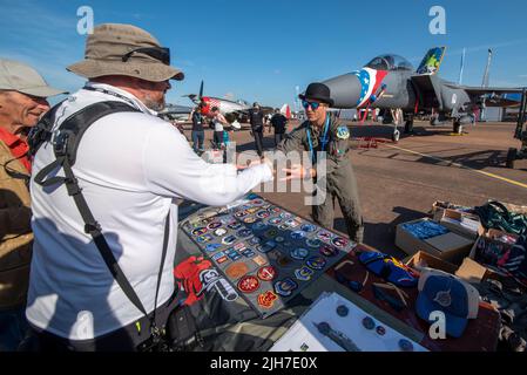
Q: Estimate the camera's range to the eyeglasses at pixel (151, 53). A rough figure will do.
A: roughly 89 centimeters
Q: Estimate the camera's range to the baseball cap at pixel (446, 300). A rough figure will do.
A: roughly 100 centimeters
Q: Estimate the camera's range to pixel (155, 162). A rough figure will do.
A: roughly 76 centimeters
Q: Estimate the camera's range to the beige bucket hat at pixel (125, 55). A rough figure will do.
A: roughly 85 centimeters
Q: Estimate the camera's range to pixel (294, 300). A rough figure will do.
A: roughly 117 centimeters
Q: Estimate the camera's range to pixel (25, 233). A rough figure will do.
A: roughly 115 centimeters
